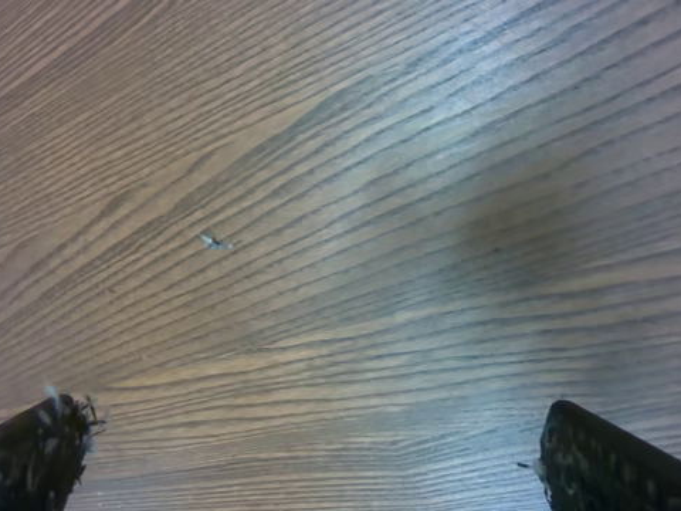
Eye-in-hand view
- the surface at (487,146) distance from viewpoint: 8.6 inches
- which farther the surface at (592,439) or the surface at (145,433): The surface at (145,433)
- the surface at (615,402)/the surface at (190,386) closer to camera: The surface at (615,402)
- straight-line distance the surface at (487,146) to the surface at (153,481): 12.7 inches
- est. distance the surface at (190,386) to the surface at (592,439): 10.7 inches
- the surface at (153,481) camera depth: 13.2 inches
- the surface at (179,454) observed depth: 12.6 inches
